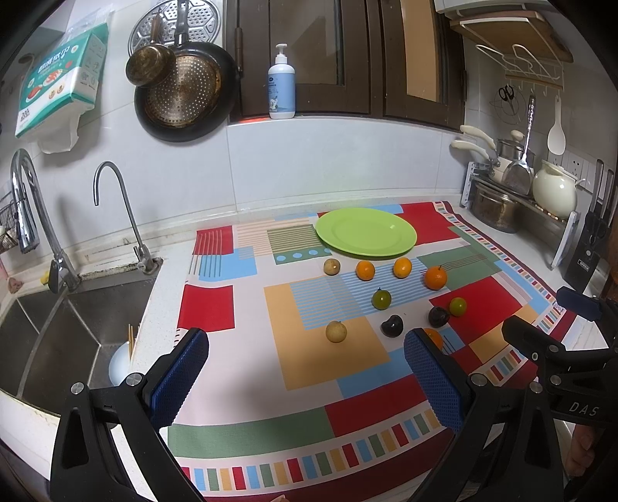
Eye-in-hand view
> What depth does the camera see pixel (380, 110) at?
~534 millimetres
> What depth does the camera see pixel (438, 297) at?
~339 millimetres
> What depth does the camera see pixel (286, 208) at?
~551 millimetres
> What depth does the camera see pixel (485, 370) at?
~219 millimetres
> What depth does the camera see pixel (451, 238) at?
~499 millimetres
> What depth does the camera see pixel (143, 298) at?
~374 millimetres
